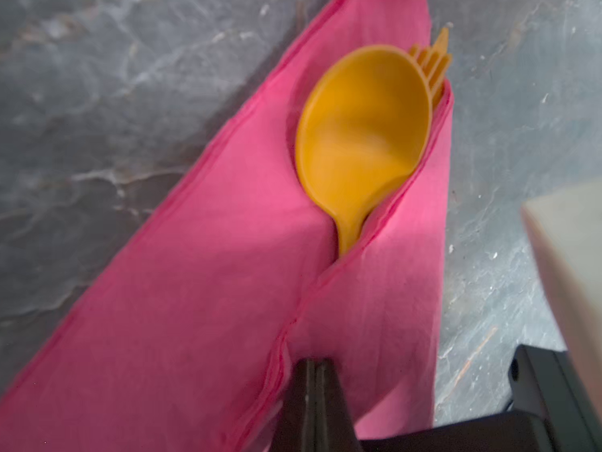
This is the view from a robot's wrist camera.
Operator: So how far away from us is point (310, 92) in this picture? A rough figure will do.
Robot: approximately 8 centimetres
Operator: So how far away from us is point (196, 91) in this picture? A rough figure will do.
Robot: approximately 6 centimetres
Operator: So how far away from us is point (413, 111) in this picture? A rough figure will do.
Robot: approximately 8 centimetres
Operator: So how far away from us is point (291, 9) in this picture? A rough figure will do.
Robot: approximately 7 centimetres
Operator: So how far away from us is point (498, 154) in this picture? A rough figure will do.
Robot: approximately 14 centimetres
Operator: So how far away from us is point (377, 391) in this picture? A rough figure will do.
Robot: approximately 11 centimetres
